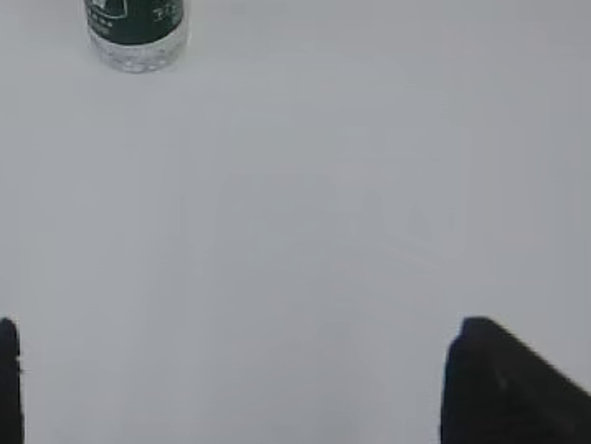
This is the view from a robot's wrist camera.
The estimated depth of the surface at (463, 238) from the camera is 16.0 in.
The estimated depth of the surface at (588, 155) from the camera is 17.4 in.
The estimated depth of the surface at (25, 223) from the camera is 15.3 in.
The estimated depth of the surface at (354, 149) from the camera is 16.9 in.
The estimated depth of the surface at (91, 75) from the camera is 17.4 in.
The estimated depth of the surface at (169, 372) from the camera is 14.0 in.
